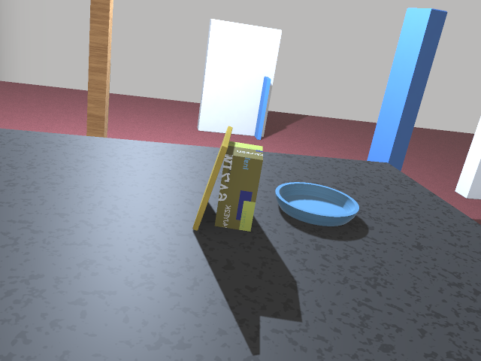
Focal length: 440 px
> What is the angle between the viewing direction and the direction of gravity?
70°
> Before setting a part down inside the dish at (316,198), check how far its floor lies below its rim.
1.4 centimetres
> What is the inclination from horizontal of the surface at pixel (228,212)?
90°
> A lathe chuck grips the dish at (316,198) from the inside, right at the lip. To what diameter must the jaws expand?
9.6 centimetres
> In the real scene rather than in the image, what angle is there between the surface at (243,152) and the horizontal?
0°
